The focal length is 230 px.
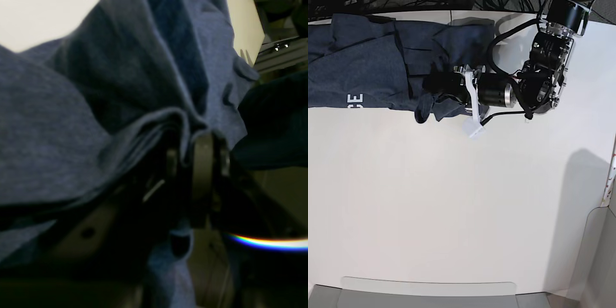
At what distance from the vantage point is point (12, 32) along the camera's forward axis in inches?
6.15

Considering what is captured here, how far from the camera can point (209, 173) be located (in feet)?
0.30

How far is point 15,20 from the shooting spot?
6.20 inches

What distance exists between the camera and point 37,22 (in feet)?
0.55
